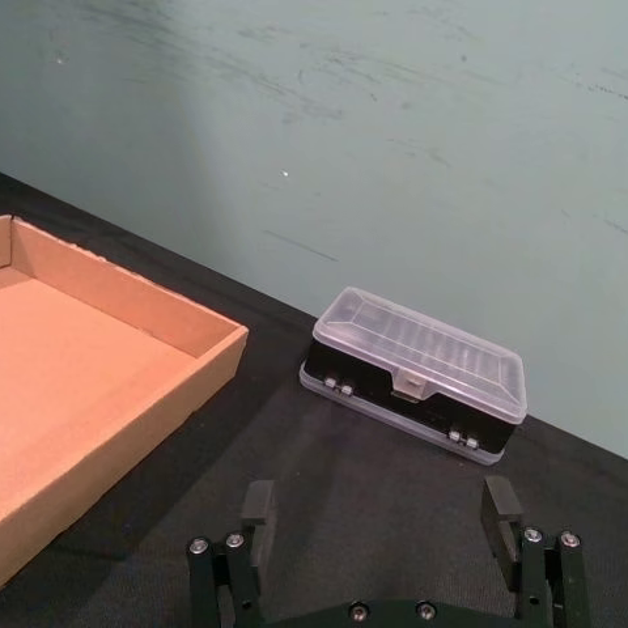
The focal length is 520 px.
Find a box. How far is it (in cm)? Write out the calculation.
Position in the image: (407, 369)
Opposite edges: (314, 331), (523, 418)
Span in pixels = √((523 - 314)² + (418 - 331)²) = 226 px
Actual span ≈ 15.0 cm
Depth = focal length × actual span / span in pixels = 520 × 15.0 / 226 = 34.5 cm
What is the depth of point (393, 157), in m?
0.65
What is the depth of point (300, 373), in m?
0.37
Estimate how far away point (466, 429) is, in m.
0.35
